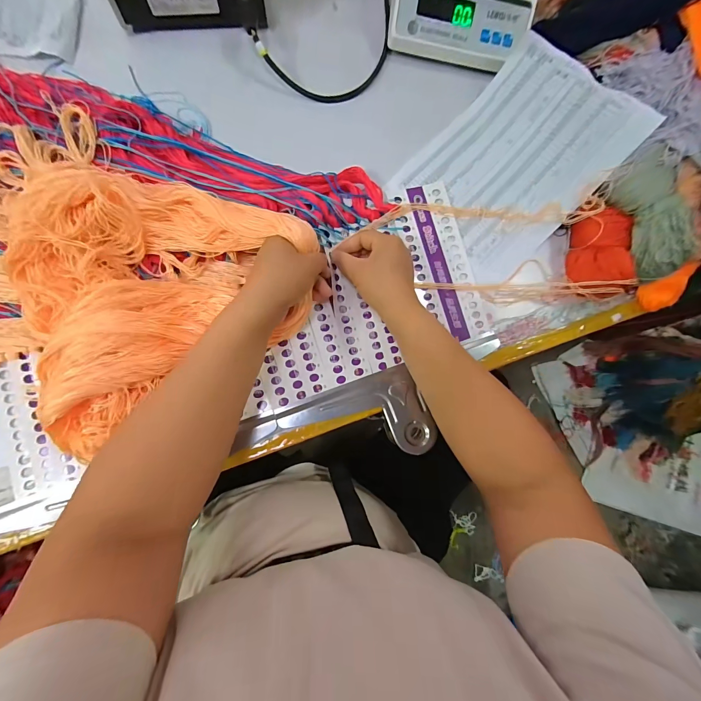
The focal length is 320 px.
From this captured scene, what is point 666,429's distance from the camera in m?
0.98

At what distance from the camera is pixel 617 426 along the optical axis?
40.37 inches

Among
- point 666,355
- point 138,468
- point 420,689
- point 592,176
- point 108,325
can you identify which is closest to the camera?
point 420,689

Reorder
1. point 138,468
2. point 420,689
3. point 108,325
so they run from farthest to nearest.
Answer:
point 108,325 > point 138,468 > point 420,689

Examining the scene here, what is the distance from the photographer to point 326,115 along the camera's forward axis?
45.6 centimetres

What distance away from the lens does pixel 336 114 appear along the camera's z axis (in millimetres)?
457

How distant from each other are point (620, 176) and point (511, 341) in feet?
0.79

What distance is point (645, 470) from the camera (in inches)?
40.69

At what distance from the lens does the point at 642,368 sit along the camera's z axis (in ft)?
3.24

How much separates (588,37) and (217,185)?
53.3 cm

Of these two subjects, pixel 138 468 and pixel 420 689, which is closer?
pixel 420 689

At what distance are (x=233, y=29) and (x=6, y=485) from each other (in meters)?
0.60

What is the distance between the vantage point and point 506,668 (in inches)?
7.54

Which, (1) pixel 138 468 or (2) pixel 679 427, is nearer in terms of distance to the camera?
(1) pixel 138 468

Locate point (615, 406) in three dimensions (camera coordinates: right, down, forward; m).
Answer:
(0.847, 0.178, 1.016)

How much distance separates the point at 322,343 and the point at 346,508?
0.19m

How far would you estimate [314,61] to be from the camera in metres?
0.44

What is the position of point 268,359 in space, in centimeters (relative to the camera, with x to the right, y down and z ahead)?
(-9.9, 1.0, 38.7)

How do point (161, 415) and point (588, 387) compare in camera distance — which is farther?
point (588, 387)

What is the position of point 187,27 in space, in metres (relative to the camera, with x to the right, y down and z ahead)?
(-0.210, -0.417, 0.416)

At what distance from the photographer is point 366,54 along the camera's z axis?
458 mm

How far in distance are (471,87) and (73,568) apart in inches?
26.49

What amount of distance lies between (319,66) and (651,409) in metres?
1.23
